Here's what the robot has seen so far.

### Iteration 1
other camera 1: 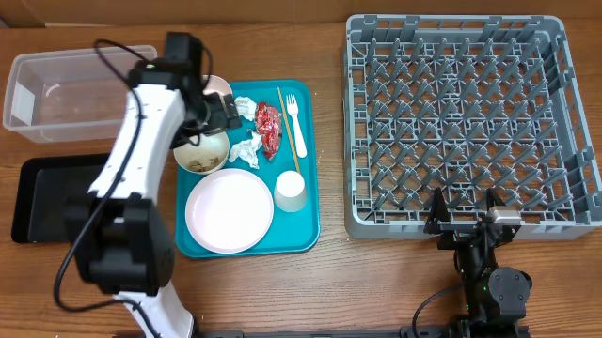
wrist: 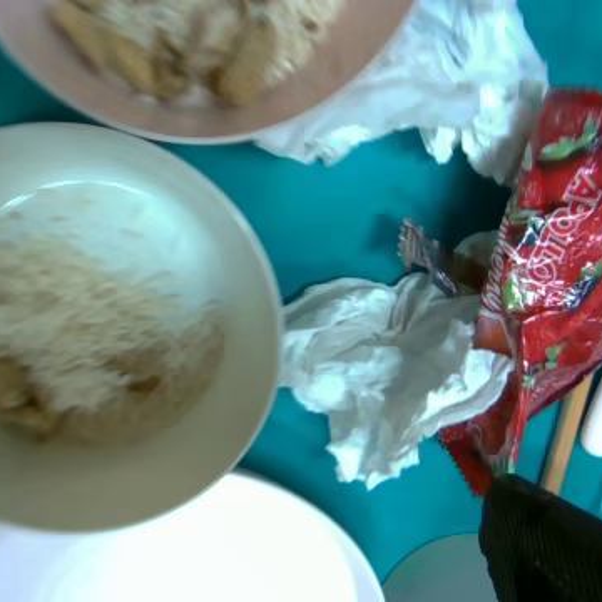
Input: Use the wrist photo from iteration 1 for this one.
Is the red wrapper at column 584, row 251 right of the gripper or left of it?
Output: Right.

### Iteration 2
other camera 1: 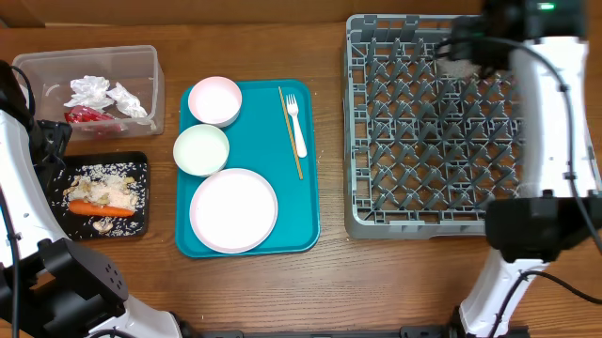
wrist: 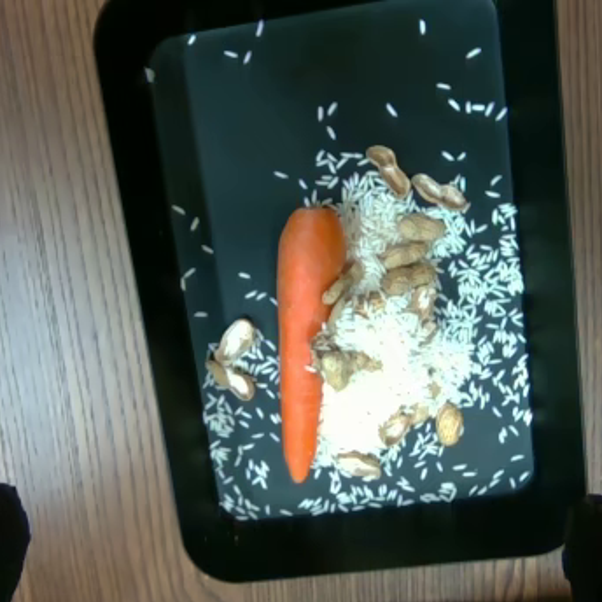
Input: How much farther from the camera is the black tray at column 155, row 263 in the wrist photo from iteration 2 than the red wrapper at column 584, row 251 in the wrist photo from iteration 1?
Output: 12.7 cm.
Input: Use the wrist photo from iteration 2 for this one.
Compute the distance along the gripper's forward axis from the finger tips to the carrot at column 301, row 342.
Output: 16.1 cm.
